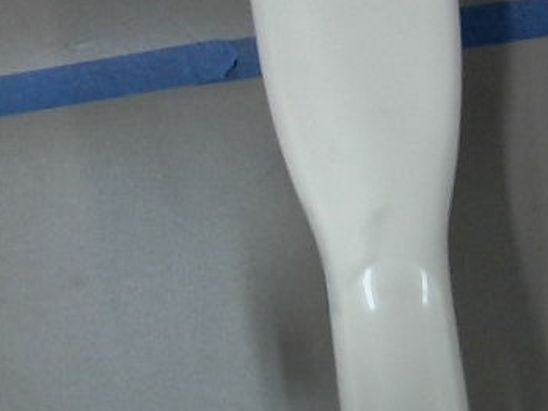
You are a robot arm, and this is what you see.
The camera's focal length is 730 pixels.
the point at (387,327) camera distance:
5.2 inches
the point at (396,405) ↔ the point at (387,327) distance:
0.6 inches
farther one between the point at (154,32) and the point at (396,405):
the point at (154,32)
camera depth of the point at (292,22):
5.3 inches
